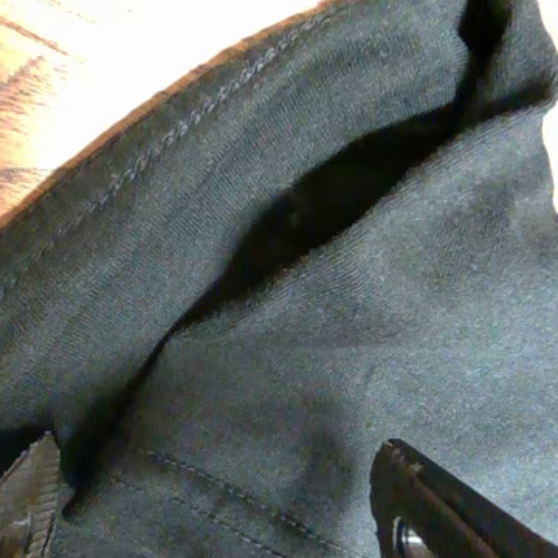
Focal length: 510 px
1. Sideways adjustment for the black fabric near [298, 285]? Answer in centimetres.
right 1.7 centimetres
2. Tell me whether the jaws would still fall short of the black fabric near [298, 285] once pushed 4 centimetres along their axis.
no
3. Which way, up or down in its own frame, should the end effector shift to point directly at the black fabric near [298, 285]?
up
